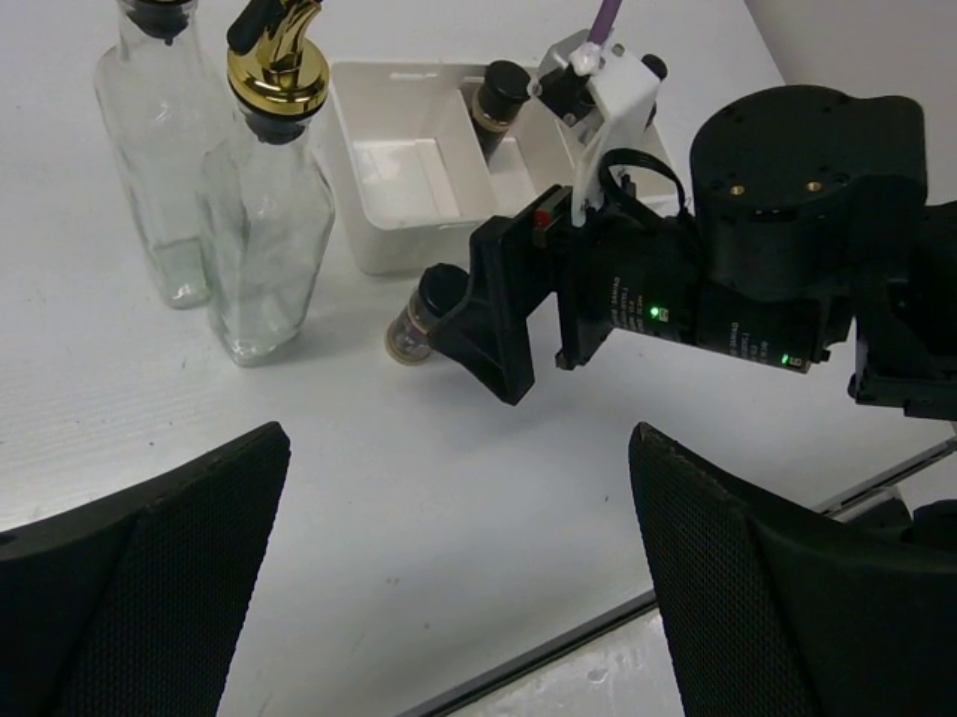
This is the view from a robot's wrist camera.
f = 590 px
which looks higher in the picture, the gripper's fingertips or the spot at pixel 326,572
the gripper's fingertips

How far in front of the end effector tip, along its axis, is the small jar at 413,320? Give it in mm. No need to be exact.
roughly 198mm

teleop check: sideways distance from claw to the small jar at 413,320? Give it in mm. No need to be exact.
left by 40mm

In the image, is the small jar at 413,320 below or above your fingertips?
above

